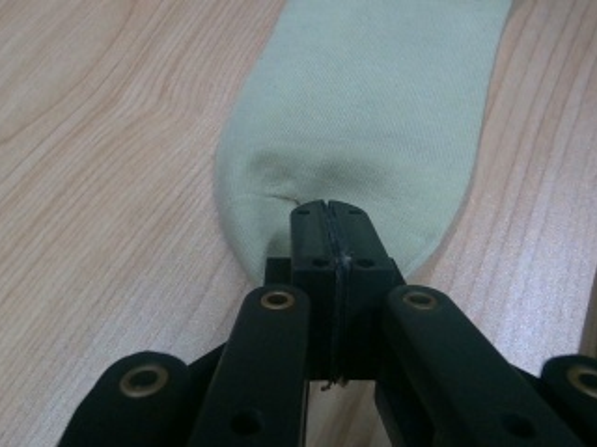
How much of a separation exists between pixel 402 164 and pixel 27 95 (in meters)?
0.138

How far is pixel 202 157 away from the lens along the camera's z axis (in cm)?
13.0

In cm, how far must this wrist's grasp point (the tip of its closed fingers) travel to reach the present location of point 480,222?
4.4

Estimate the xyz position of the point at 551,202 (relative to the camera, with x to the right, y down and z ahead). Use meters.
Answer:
(0.071, -0.006, 0.115)

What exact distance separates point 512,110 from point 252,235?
0.302 feet

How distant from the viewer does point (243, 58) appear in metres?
0.145

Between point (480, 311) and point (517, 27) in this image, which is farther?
point (517, 27)

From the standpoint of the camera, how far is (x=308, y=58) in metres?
0.129

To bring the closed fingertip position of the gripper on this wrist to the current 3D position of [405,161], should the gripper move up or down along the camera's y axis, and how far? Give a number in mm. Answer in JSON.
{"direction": "up", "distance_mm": 23}

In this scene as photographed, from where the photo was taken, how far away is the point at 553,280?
10.7cm

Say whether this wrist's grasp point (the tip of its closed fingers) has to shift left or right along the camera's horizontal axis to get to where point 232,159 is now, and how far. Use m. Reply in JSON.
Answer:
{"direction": "left", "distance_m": 0.026}

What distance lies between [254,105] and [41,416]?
0.342 ft

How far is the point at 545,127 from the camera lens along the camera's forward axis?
125 mm

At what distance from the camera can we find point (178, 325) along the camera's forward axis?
10.9 centimetres

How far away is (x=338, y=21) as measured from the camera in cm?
13.6

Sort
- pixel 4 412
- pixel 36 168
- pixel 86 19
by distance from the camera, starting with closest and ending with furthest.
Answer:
1. pixel 4 412
2. pixel 36 168
3. pixel 86 19

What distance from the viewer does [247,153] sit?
4.36 inches

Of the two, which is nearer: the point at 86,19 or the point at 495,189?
the point at 495,189

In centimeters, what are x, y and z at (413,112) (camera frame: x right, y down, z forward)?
(3.2, -3.1, 11.5)

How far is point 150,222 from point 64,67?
0.080 meters

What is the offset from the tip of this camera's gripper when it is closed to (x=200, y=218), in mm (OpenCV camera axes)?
(-37, -8, 8)

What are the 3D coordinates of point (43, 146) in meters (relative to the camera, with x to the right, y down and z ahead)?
(-0.088, -0.027, 0.136)

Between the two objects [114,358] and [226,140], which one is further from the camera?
[226,140]

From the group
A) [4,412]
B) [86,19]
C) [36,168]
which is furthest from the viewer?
[86,19]

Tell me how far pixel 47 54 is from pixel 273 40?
0.090 metres

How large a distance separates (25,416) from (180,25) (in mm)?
140

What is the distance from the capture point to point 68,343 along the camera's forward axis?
0.356ft
